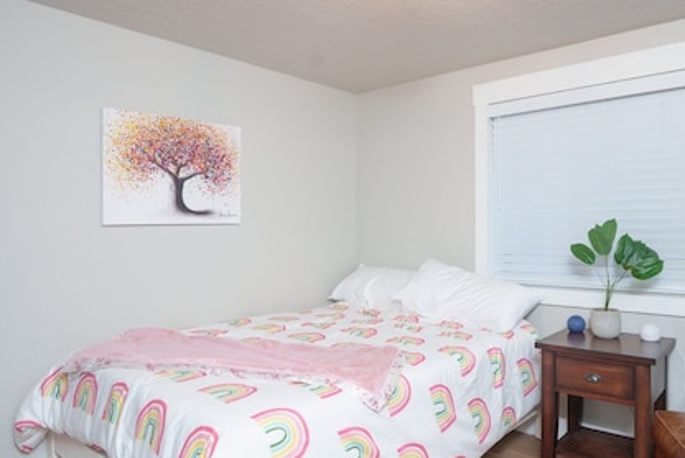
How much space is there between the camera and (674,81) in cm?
249

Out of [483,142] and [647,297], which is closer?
[647,297]

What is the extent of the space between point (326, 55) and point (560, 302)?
210cm

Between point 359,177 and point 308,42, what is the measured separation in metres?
1.34

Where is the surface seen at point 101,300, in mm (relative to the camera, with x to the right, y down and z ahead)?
(-1258, 388, 2794)

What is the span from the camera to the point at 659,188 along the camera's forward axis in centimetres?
256

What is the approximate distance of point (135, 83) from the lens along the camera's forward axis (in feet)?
9.69

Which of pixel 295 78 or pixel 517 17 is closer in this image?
pixel 517 17

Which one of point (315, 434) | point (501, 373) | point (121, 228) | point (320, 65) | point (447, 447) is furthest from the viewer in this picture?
point (320, 65)

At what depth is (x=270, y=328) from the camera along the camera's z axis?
9.19 ft

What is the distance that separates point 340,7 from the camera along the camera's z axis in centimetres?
252

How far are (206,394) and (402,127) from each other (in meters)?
2.61

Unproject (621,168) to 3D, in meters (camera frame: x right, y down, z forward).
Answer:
(1.60, -0.34, 2.71)

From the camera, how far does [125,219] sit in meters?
2.87

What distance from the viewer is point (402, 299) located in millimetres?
3178

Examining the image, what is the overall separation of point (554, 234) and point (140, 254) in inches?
95.9

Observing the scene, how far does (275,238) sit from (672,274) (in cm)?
248

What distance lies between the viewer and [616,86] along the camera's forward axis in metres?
2.69

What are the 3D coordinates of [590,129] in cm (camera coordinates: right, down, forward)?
(147, -59, 284)

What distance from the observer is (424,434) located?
194 cm

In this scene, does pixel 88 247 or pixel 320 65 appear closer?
pixel 88 247

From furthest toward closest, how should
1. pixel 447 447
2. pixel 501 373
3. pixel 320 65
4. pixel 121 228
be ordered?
pixel 320 65 > pixel 121 228 > pixel 501 373 > pixel 447 447

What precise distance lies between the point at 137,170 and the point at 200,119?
509 millimetres
